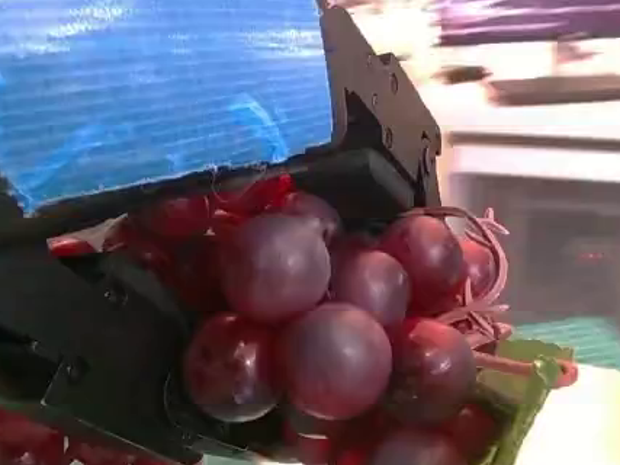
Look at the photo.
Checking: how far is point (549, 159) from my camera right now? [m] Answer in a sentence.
Along the camera's viewing axis, point (549, 159) is 1.167 m out.
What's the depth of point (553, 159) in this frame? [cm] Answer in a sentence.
The range from the camera to point (553, 159) is 116.6 cm.
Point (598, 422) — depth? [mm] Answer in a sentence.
The distance from the camera to point (598, 422) is 310 mm.
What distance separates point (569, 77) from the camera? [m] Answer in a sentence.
The camera is separated from point (569, 77) by 1.307 m.
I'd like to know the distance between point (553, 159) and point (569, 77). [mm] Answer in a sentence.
The distance separating point (553, 159) and point (569, 77) is roughly 266 mm.
